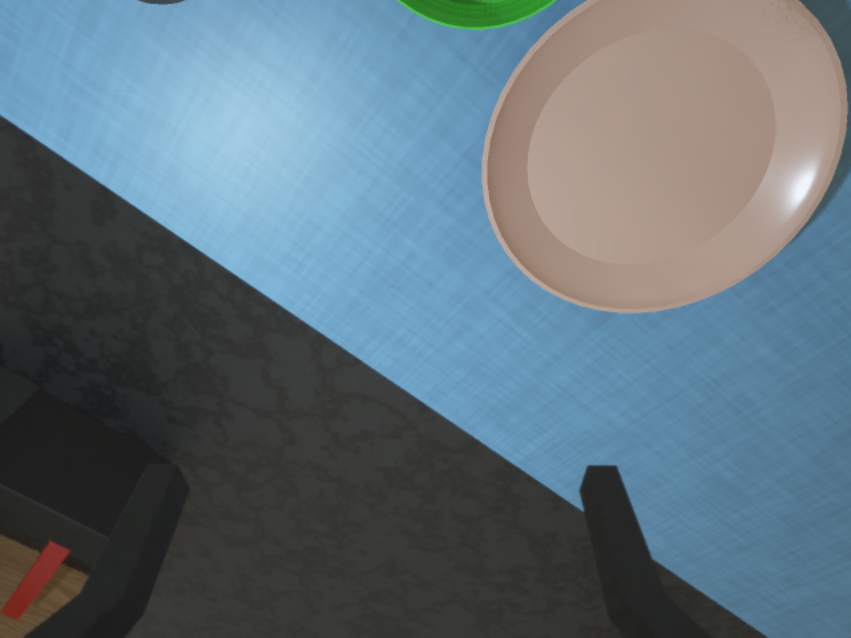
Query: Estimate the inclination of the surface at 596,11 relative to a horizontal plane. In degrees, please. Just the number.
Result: 40
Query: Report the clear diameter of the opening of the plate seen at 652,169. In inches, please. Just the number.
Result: 7.1
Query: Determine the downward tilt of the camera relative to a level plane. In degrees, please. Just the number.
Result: 56
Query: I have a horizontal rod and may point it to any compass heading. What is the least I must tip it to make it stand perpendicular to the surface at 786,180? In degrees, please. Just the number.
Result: 59
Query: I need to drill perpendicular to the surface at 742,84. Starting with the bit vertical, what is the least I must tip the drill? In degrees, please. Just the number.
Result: 0
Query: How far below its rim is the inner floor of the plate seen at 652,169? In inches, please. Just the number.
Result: 0.6
